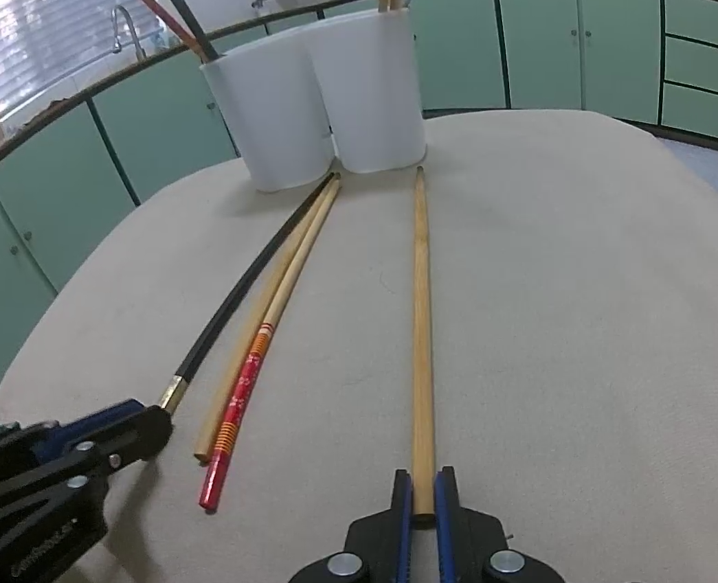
(1) From where this photo was taken, how far away is the tan chopstick near (x=422, y=317)? If it isn't there, say 'N/A'.
Solution: 16.4 centimetres.
